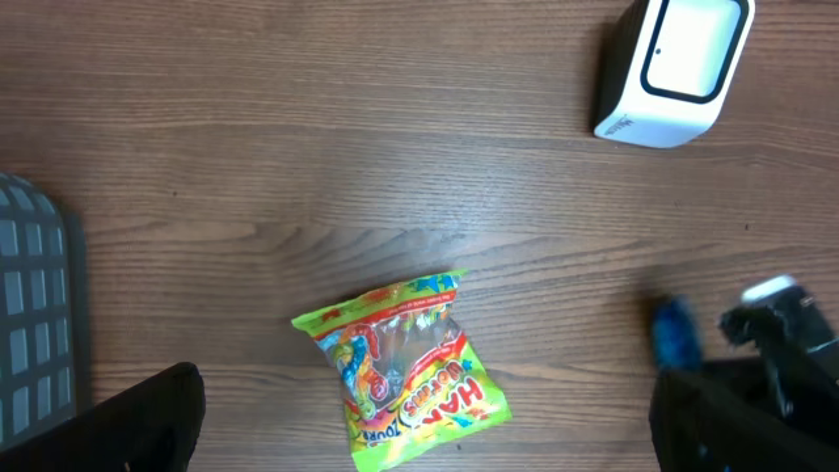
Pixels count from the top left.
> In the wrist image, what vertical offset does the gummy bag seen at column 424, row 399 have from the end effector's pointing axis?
200 millimeters down.
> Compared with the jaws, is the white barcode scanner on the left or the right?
Right.
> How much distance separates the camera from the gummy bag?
Roughly 348 millimeters.
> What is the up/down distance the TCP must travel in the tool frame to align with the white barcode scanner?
63 millimeters up.
